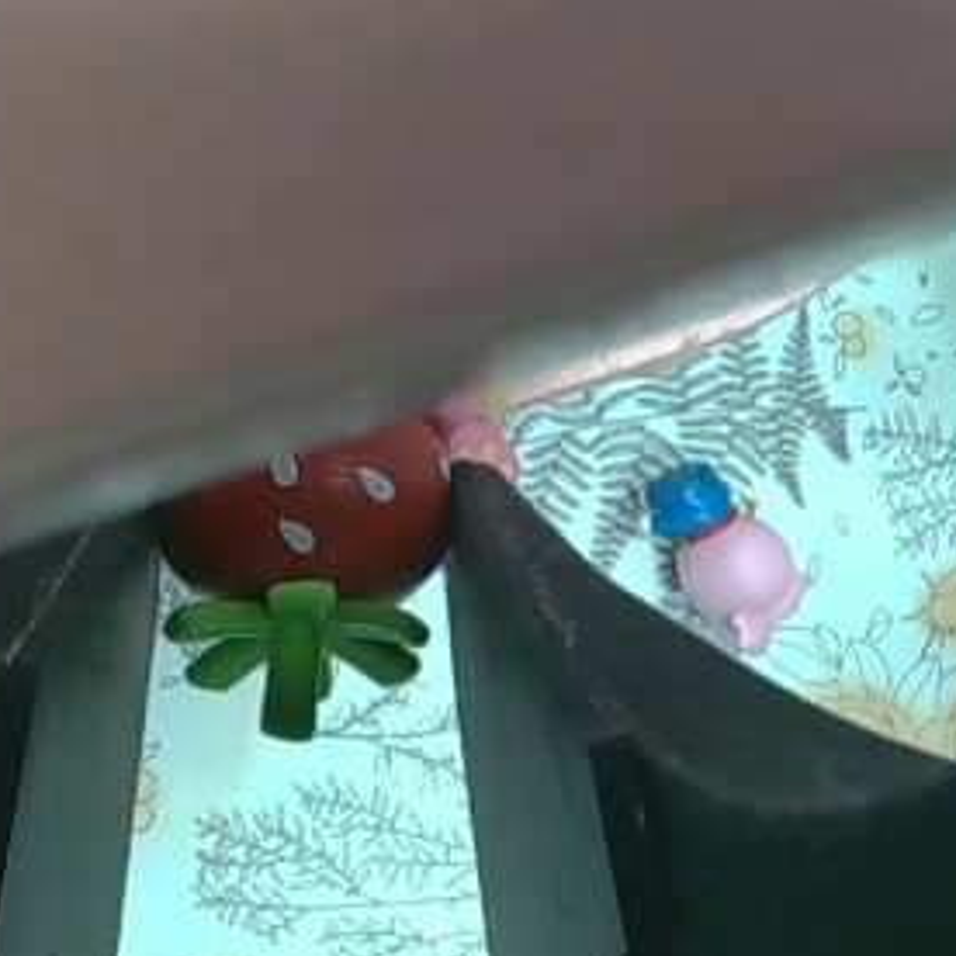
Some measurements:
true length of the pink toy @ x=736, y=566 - 50 mm
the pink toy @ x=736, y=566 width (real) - 27 mm
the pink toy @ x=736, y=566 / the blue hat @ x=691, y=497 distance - 21 mm
